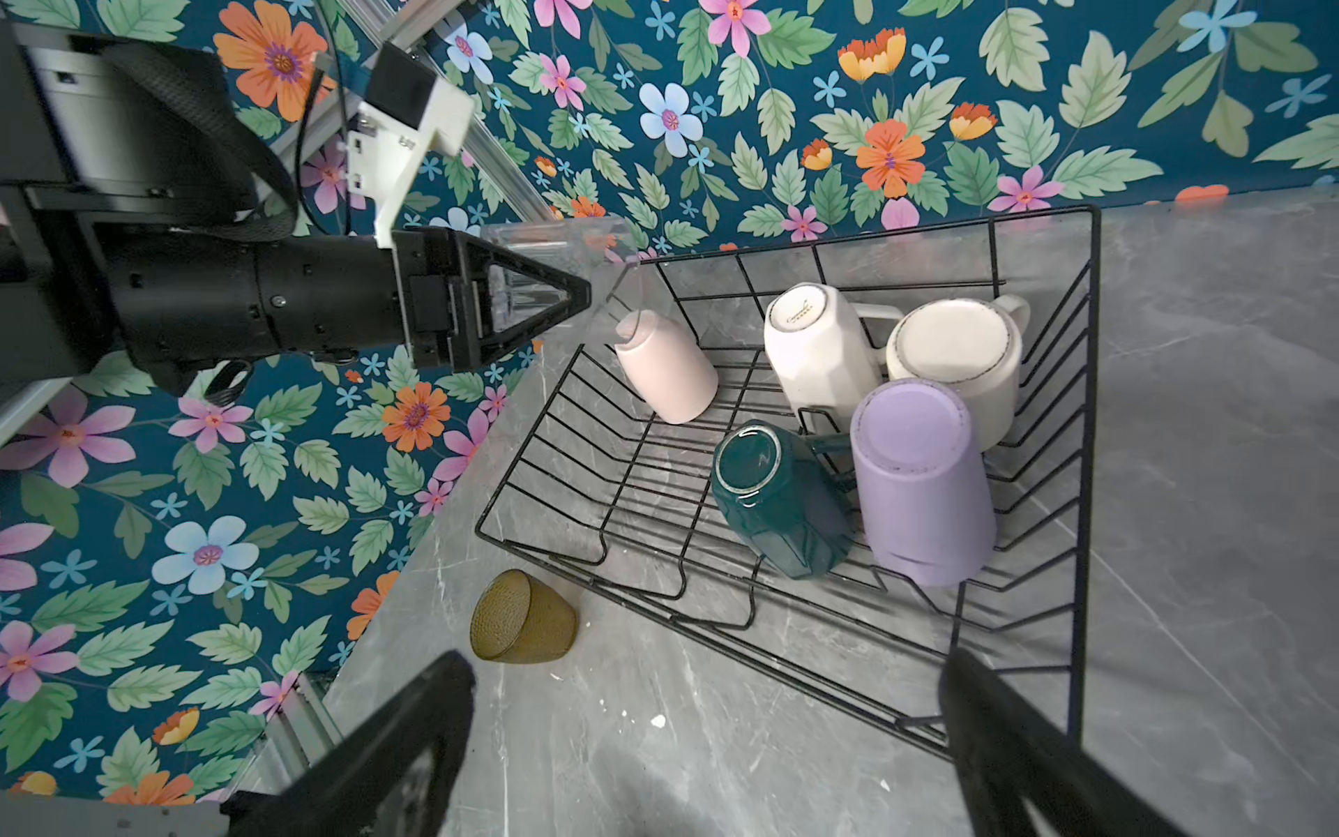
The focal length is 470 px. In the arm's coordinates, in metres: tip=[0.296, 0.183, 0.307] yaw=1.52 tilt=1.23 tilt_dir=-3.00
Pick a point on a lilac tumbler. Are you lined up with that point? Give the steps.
Lilac tumbler: pixel (927, 510)
Spot straight below the gripper: (920, 792)
Offset right in the image ≈ 0.054 m
Offset up in the image ≈ 0.106 m
Image right, in the arm's axes = (cos(yaw), sin(yaw)) = (cos(1.52), sin(1.52)) = (0.051, 0.999)
Image up, in the arm's axes = (-sin(yaw), cos(yaw)) = (-0.999, 0.051)
Move = offset right × image right + offset up × image up = 0.054 × (0.051, 0.999) + 0.106 × (-0.999, 0.051) = (-0.103, 0.059) m
New position = tip + move = (0.296, 0.183) + (-0.103, 0.059) = (0.193, 0.242) m
Distance to move = √((-0.103)² + 0.059²) = 0.119 m
Lined up (within 0.02 m)? 0.119 ≥ 0.02, so no
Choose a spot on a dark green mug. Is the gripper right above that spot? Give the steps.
Dark green mug: pixel (783, 503)
Spot straight below the gripper: (920, 792)
Offset right in the image ≈ -0.024 m
Offset up in the image ≈ 0.129 m
Image right, in the arm's axes = (cos(yaw), sin(yaw)) = (cos(1.52), sin(1.52)) = (0.051, 0.999)
Image up, in the arm's axes = (-sin(yaw), cos(yaw)) = (-0.999, 0.051)
Move = offset right × image right + offset up × image up = -0.024 × (0.051, 0.999) + 0.129 × (-0.999, 0.051) = (-0.130, -0.017) m
New position = tip + move = (0.296, 0.183) + (-0.130, -0.017) = (0.166, 0.166) m
Distance to move = √((-0.130)² + (-0.017)²) = 0.131 m
Lined up (within 0.02 m)? 0.131 ≥ 0.02, so no
